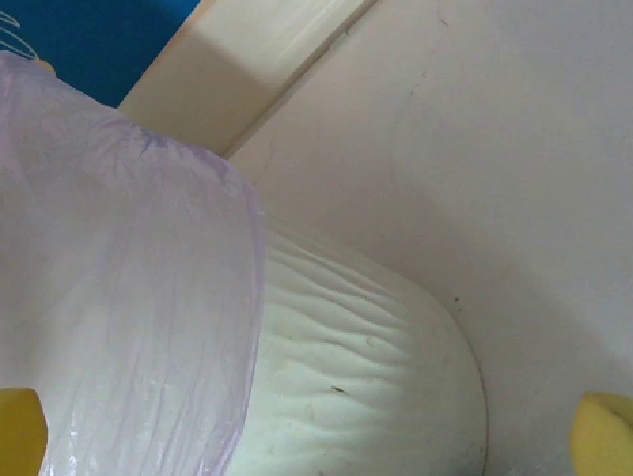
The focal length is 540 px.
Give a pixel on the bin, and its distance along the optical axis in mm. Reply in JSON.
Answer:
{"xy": [344, 389], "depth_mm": 231}

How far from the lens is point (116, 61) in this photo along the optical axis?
549 mm

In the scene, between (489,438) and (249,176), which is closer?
(489,438)

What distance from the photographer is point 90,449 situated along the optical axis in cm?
13.7

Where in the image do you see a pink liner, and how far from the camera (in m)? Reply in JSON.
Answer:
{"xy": [86, 308], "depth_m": 0.141}

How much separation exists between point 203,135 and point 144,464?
21.56 inches

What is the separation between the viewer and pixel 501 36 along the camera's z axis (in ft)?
1.346

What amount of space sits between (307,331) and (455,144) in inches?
9.62

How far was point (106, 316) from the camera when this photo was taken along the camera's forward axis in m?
0.145

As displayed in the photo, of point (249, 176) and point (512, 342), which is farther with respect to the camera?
point (249, 176)

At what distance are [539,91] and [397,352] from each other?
0.727 ft

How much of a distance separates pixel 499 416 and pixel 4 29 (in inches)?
21.26

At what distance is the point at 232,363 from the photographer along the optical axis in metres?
0.175

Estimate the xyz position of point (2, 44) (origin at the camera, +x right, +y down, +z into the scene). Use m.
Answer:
(-0.308, -0.190, 0.505)

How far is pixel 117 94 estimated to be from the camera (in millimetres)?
582

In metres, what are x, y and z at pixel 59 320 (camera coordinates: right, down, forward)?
(-0.066, 0.021, 0.136)

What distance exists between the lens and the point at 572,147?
34.6 cm

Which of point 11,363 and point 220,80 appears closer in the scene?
point 11,363

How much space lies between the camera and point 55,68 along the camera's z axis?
1.769ft
